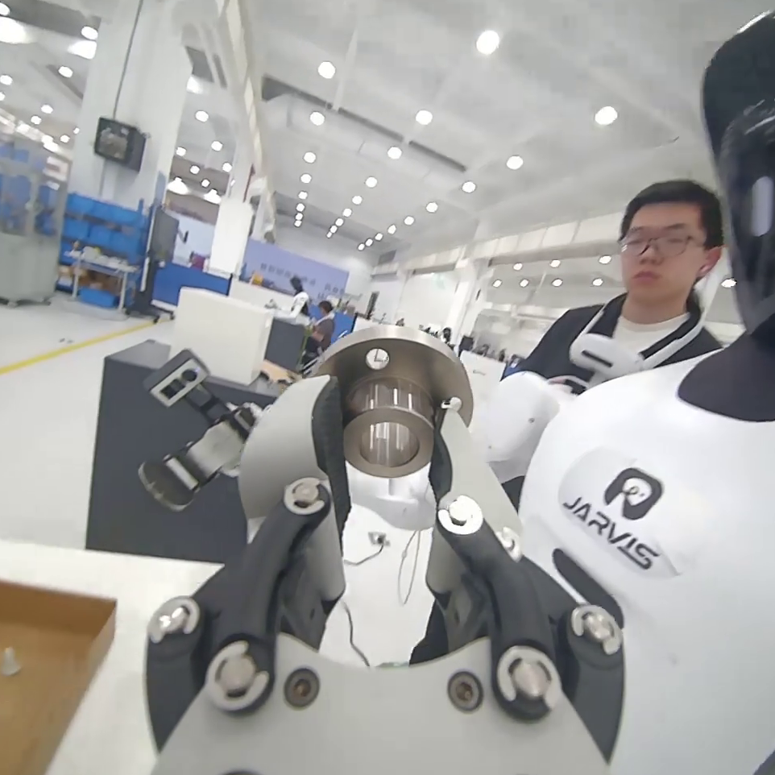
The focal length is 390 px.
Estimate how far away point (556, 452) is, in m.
0.324
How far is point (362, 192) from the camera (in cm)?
704.9
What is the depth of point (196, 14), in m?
4.071
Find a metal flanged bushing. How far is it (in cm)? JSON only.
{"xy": [397, 375], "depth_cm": 12.5}
